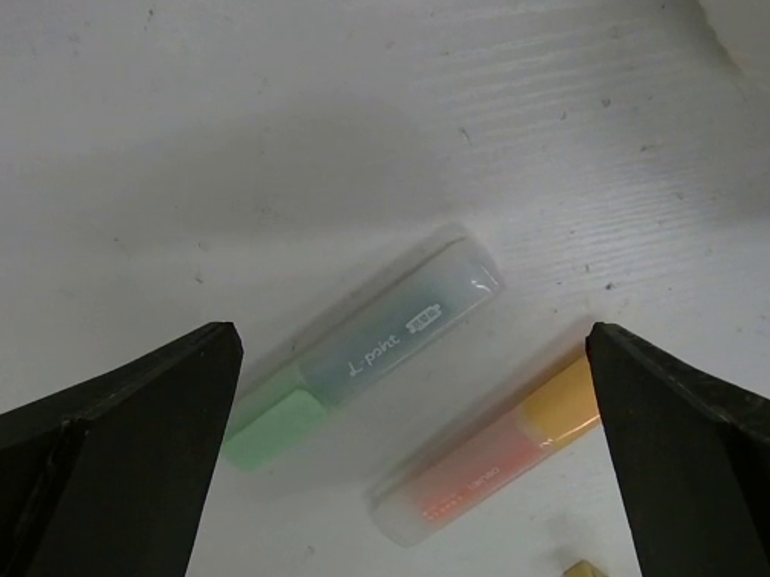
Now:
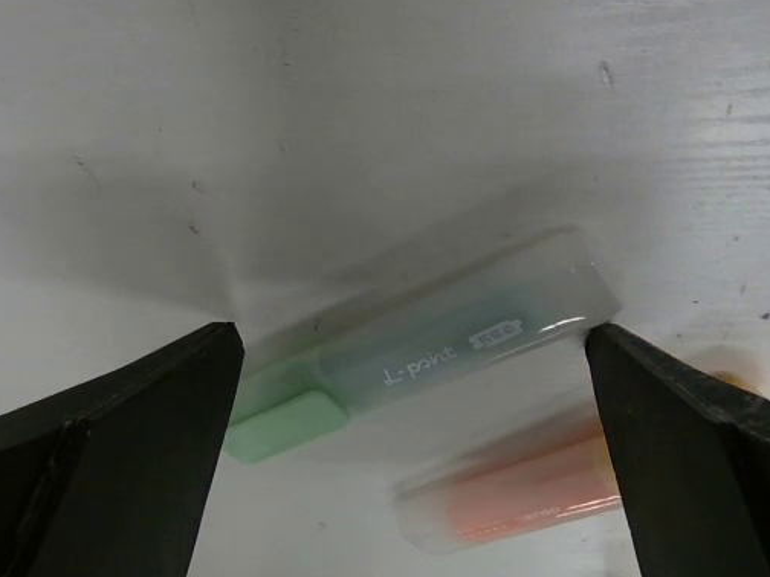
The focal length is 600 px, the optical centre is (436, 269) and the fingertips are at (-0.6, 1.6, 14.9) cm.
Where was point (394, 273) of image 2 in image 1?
[346, 292]
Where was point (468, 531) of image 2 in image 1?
[432, 511]
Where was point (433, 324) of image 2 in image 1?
[379, 322]
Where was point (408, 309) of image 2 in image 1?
[360, 316]
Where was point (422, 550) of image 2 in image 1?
[398, 543]
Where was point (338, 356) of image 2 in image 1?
[313, 360]
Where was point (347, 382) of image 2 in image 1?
[322, 379]
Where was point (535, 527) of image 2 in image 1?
[485, 494]
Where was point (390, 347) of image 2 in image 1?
[350, 346]
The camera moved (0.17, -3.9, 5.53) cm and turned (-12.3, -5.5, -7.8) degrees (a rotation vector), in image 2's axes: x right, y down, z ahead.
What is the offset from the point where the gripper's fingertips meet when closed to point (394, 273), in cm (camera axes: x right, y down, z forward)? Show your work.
Match in image 1: (346, 292)
Lens distortion: small
Corrected for the turn = (346, 292) rotated by (12.3, 5.5, 7.8) degrees = (410, 154)
Shift in y = 154 - 273 = -119 px
Pixels from centre = 154 - 269 = -115 px
Depth = (focal length · move down - pixels from centre · move ahead) / shift = (600 · (-3.9) - (-115) · 5.53) / (-119) = (-2340 - (-635.95)) / (-119) = -1704.05 / (-119) = 14.3 cm
Right of the camera = (x - centre x) · depth / focal length = (394 - 436) · 14.3 / 600 = -1.0 cm
Down from the camera = (y - centre y) · depth / focal length = (273 - 269) · 14.3 / 600 = 0.1 cm
From the fingertips = (right, down, depth) - fingertips = (-1.0, 0.1, 14.3) - (-0.6, 1.6, 14.9) = (-0.4, -1.5, -0.6) cm
Between the fingers? maybe
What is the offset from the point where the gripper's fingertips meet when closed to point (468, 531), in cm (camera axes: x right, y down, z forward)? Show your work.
Match in image 1: (432, 511)
Lens distortion: small
Corrected for the turn = (432, 511) rotated by (12.3, 5.5, 7.8) degrees = (466, 373)
Shift in y = 373 - 531 = -158 px
Pixels from centre = 373 - 269 = 104 px
Depth = (focal length · move down - pixels from centre · move ahead) / shift = (600 · (-3.9) - 104 · 5.53) / (-158) = (-2340 - 575.12) / (-158) = -2915.12 / (-158) = 18.5 cm
Right of the camera = (x - centre x) · depth / focal length = (468 - 436) · 18.5 / 600 = 1.0 cm
Down from the camera = (y - centre y) · depth / focal length = (531 - 269) · 18.5 / 600 = 8.1 cm
From the fingertips = (right, down, depth) - fingertips = (1.0, 8.1, 18.5) - (-0.6, 1.6, 14.9) = (1.6, 6.5, 3.6) cm
Between the fingers? no
